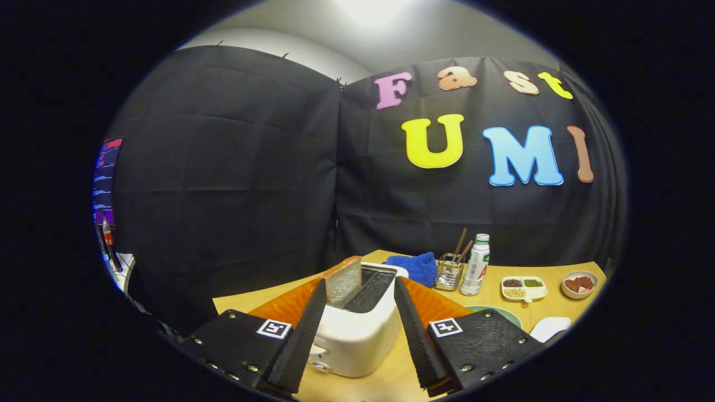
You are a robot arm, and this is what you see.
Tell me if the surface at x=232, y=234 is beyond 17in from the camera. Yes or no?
Yes
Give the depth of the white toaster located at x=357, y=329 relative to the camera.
13.2cm
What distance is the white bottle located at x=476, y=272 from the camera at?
39.4cm
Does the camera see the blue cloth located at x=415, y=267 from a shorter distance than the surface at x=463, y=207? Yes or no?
Yes
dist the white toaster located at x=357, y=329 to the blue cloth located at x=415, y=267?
44.5cm
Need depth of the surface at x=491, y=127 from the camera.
60.4cm
